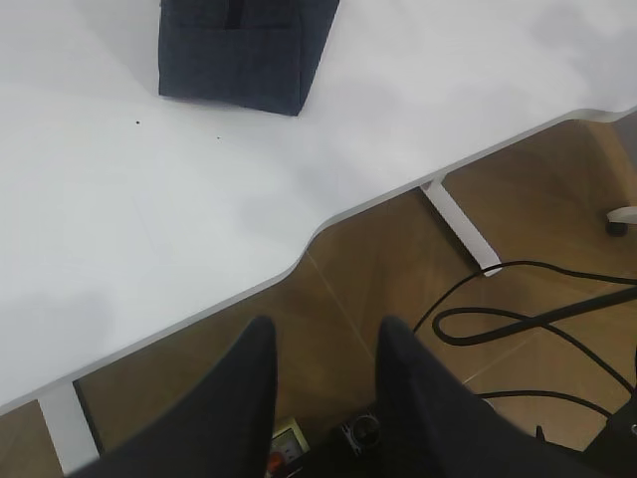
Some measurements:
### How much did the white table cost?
I can't tell from a photo.

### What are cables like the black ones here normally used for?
They normally carry electrical power or data between devices.

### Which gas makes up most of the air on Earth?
Nitrogen makes up most of Earth's air.

### So which is further, the point at (285, 447) or the spot at pixel (283, 61)? Reply in plain English.
Looks like the point at (285, 447).

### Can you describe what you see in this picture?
I'm looking down at a white table with a dark fabric-like item on it, with black cables and a brown floor visible beyond the table's edge and my two dark gripper fingers at the bottom.

